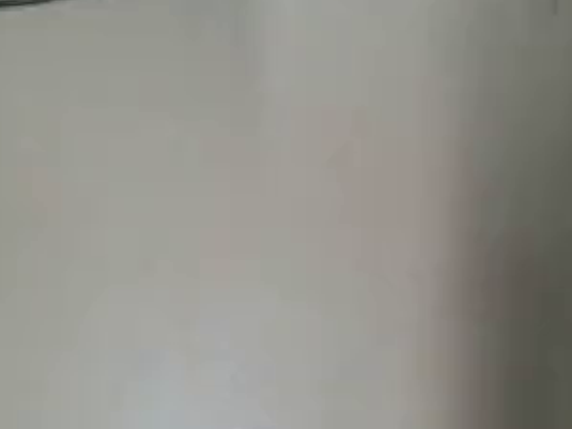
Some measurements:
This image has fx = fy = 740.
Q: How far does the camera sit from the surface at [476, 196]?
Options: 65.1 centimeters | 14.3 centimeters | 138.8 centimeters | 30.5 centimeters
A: 65.1 centimeters
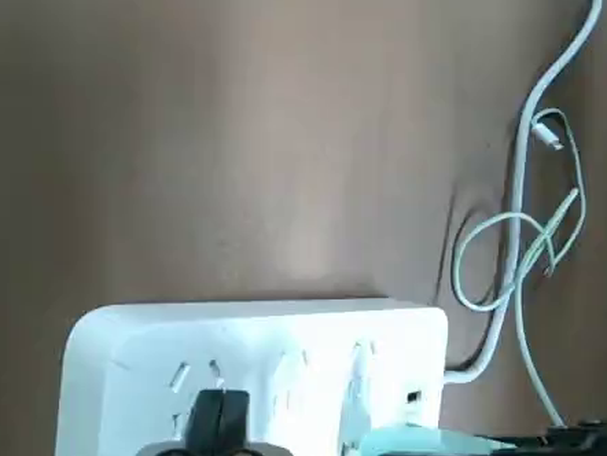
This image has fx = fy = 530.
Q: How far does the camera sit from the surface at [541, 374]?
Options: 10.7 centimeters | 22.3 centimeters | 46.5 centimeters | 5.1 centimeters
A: 46.5 centimeters
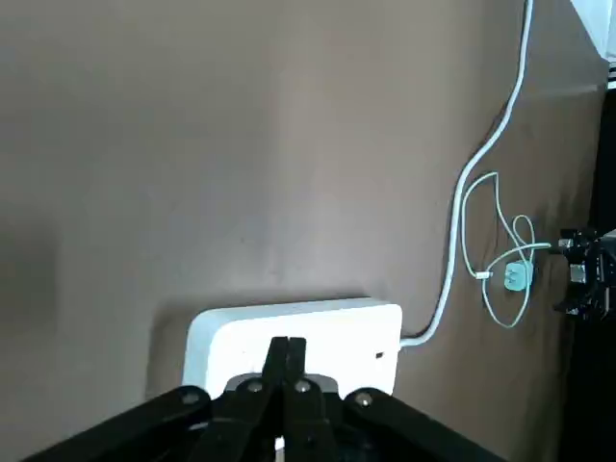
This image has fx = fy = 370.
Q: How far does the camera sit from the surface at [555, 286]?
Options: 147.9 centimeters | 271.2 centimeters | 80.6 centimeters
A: 80.6 centimeters
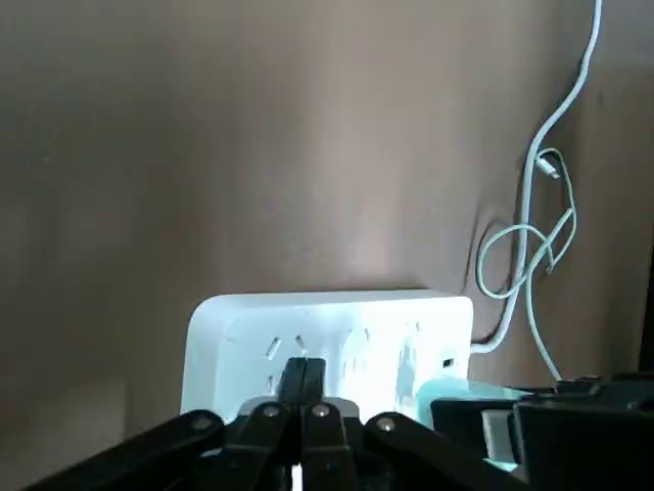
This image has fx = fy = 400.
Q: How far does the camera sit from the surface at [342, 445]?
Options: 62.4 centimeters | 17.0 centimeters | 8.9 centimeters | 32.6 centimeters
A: 8.9 centimeters
